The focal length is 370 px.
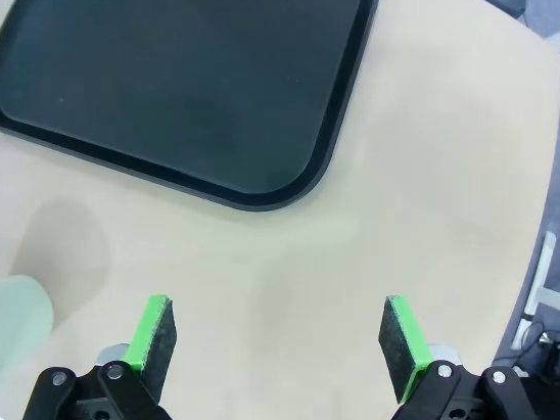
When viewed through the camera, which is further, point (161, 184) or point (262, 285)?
point (262, 285)

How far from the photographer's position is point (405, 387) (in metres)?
0.10

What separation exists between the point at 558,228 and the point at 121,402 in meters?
1.64

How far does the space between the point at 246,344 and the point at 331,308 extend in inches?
3.17

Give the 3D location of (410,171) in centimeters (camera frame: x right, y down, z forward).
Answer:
(11.3, -3.4, 30.7)

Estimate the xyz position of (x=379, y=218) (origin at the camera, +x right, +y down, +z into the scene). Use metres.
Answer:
(0.085, 0.007, 0.308)

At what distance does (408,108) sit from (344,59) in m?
0.07

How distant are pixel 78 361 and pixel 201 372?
0.408 feet

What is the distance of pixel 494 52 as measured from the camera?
0.995 feet

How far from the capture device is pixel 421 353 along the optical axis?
0.323 feet

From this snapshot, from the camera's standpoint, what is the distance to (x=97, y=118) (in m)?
0.28

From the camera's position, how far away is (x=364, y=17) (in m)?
0.29

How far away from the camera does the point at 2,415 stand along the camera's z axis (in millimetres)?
295

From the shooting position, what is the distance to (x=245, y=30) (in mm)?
285

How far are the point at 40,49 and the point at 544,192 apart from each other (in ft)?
1.71

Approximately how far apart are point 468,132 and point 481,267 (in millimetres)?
129

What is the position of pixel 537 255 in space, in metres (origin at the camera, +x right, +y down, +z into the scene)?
(1.019, 0.178, 1.210)

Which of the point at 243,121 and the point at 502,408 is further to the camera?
the point at 243,121

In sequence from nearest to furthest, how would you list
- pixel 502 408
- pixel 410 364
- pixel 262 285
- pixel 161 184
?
1. pixel 502 408
2. pixel 410 364
3. pixel 161 184
4. pixel 262 285

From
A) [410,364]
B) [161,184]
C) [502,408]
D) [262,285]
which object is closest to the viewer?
[502,408]

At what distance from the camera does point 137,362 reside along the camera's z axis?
94 mm

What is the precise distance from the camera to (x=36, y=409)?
0.224 feet
